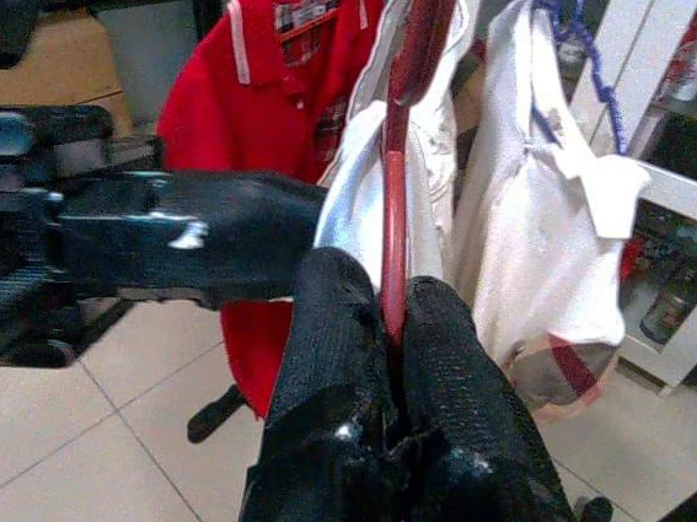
Input: what is distance of point (203, 428) to the camera
Measure in mm. Answer in JSON.
Output: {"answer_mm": 886}
Input: How much farther than point (119, 198) is point (449, 186) from the camera? Measure in mm. Answer in JSON.
Output: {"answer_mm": 290}
Input: Which is nearer to the camera, would you say: point (70, 288) or point (358, 297)? Answer in JSON.
Output: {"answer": "point (358, 297)"}
Input: Which is further off, point (261, 232) or point (273, 17)? Answer in JSON.
Output: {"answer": "point (273, 17)"}
